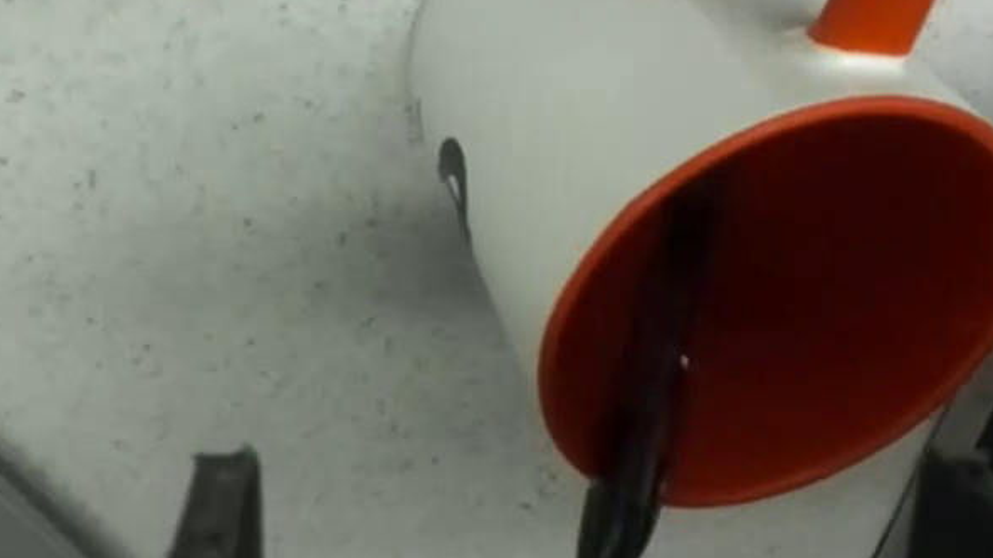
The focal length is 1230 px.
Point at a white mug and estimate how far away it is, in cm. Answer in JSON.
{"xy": [590, 78], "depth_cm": 19.8}
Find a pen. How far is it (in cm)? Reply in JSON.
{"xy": [646, 429], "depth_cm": 21.5}
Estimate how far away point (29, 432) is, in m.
0.316
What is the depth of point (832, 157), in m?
0.231
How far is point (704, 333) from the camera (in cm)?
24.8
